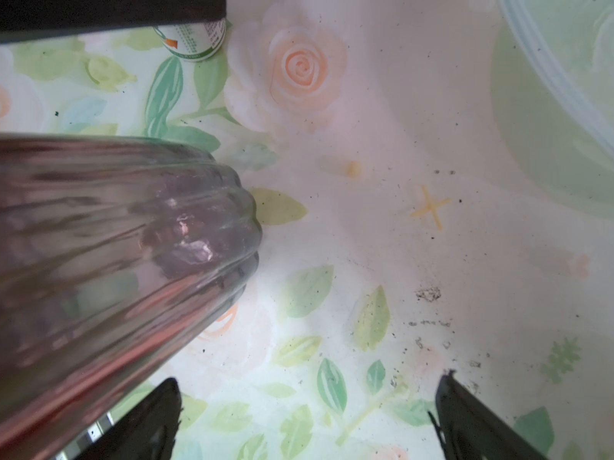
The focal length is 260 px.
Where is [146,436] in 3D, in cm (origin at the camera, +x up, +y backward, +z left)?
(-5.6, -7.2, 4.6)

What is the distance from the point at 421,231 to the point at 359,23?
0.15 m

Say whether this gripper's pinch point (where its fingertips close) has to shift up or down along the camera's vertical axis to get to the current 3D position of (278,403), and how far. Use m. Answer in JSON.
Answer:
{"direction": "down", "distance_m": 0.063}

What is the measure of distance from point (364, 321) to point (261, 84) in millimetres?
180

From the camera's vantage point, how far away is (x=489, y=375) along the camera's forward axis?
0.601ft

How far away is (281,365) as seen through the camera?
0.18 meters

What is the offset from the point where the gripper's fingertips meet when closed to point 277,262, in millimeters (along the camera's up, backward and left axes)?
(32, -95, 22)

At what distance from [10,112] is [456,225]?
0.34 metres

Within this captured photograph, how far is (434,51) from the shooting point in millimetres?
198

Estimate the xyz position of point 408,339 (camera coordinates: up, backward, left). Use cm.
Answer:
(-7.5, -18.5, -7.4)

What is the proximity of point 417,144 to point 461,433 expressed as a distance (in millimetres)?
169

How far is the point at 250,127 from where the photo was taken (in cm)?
19.4

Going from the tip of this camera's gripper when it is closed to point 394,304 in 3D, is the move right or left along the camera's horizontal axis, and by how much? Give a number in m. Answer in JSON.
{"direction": "right", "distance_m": 0.063}

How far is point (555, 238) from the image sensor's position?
0.624 feet

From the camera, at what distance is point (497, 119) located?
19.6cm

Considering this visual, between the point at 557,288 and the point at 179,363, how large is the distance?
282 mm

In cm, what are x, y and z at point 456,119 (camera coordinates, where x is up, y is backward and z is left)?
(7.7, -19.5, -11.2)

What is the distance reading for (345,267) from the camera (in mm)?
188

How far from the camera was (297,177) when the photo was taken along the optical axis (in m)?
0.19

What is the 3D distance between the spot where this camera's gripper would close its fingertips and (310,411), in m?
0.11

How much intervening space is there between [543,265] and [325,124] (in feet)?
0.62

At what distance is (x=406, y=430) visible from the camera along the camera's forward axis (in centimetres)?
18.0
